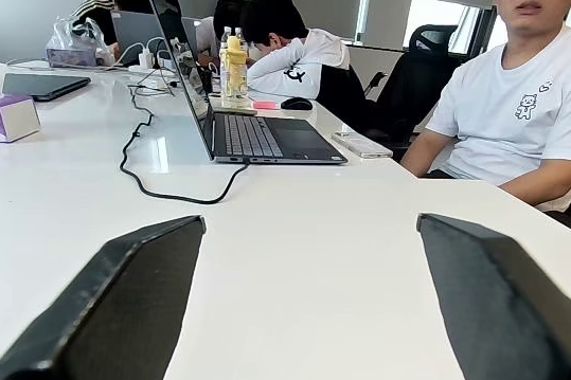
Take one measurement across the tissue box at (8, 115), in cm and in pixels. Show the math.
Physical size ≈ 7.4 cm
Opposite edges: (7, 142), (9, 95)
Size in pixels = √((9 - 7)² + (142 - 95)²) = 47 px
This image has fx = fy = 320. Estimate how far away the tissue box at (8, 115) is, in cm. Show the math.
Distance from the camera = focal length × physical size / size in pixels = 320 × 7.4 / 47 = 50.4 cm
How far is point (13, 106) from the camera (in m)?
0.509
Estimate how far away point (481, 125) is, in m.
0.927
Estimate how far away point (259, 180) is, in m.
0.497
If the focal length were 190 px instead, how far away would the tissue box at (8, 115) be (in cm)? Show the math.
Distance from the camera = focal length × physical size / size in pixels = 190 × 7.4 / 47 = 29.9 cm
